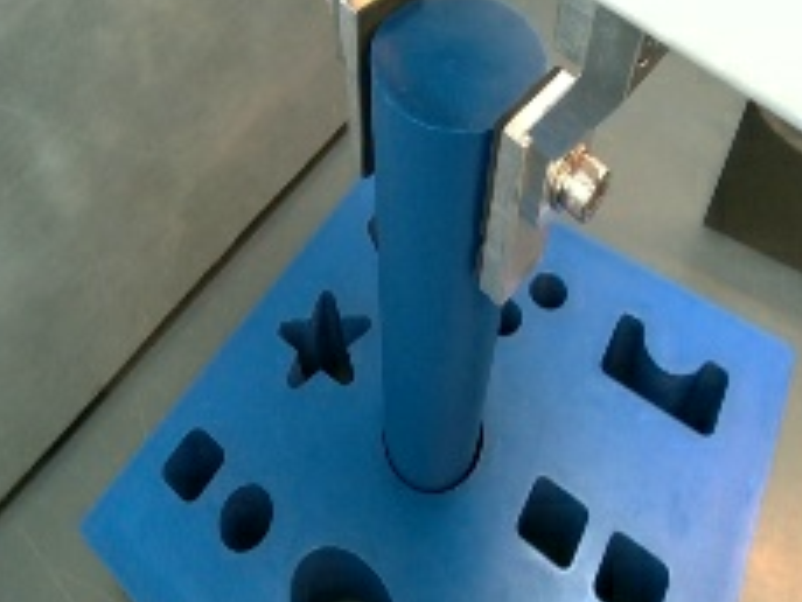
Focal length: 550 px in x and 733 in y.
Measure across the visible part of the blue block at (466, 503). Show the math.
Actual size ≈ 24.3 cm
Edges: (158, 430), (740, 569)
Apparent size = √((740 - 158)² + (569 - 430)²) = 598 px
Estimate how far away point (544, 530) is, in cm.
24.6
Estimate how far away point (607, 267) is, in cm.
27.6
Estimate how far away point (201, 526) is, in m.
0.22
